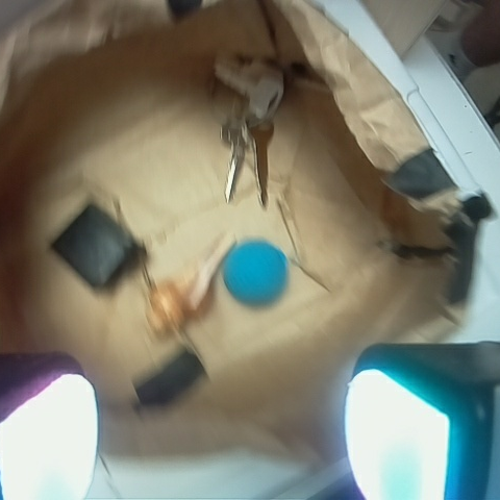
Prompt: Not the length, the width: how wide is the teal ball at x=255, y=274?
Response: 4.0 centimeters

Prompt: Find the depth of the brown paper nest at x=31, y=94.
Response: 18.5 centimeters

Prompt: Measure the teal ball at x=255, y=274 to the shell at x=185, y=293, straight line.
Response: 4.8 centimeters

